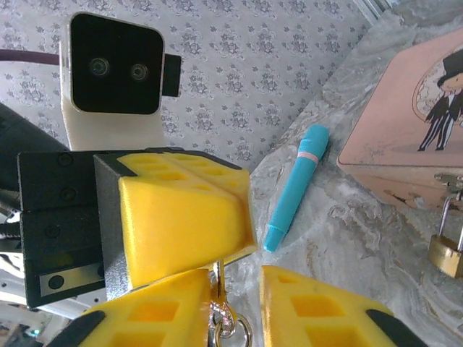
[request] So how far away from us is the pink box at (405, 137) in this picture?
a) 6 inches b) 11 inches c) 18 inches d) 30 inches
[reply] b
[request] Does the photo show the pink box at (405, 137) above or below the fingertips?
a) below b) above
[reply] b
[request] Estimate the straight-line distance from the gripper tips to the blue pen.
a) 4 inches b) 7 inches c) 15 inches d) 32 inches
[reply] c
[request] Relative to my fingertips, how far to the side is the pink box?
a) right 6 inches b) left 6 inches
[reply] a
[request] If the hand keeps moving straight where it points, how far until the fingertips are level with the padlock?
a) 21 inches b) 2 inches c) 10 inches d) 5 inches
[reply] d
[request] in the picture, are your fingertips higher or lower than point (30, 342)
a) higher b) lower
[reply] a
